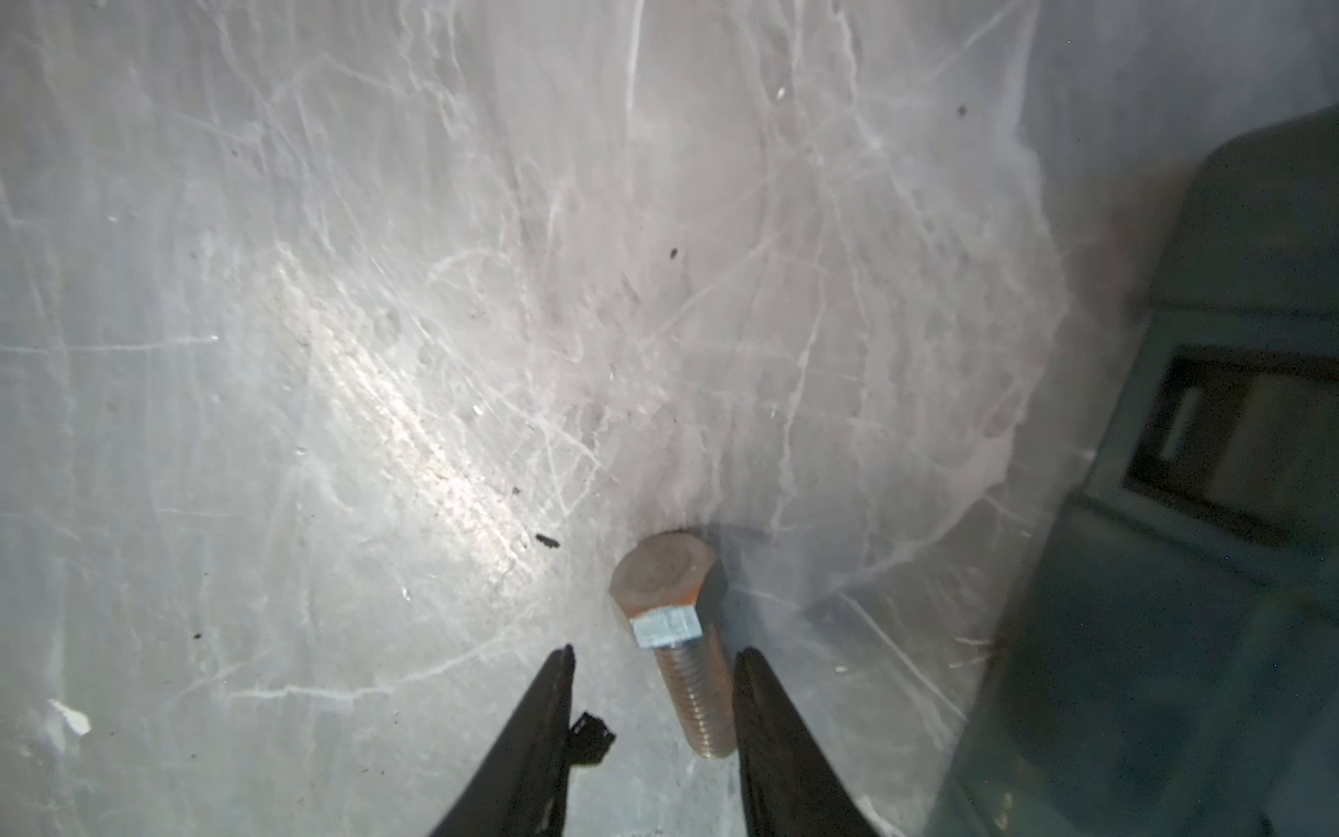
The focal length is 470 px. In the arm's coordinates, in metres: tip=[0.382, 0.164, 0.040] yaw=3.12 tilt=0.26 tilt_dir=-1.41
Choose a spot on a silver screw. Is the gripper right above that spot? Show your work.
Silver screw: at (667, 588)
Going straight down, the gripper lands at: (650, 664)
Gap right in the image: about 0.004 m
Gap up in the image: about 0.014 m
Image right, in the arm's axes = (cos(yaw), sin(yaw)) = (cos(3.12), sin(3.12)) = (-1.000, 0.022)
Image up, in the arm's axes = (-sin(yaw), cos(yaw)) = (-0.022, -1.000)
Move = gap right * image right + gap up * image up = 0.004 * (-1.000, 0.022) + 0.014 * (-0.022, -1.000) = (-0.004, -0.014) m
Target = tip + move = (0.382, 0.164) + (-0.004, -0.014) = (0.378, 0.150) m
Length of the move = sqrt((-0.004)^2 + (-0.014)^2) = 0.015 m
Lined up (within 0.02 m)? 0.015 < 0.02, so yes
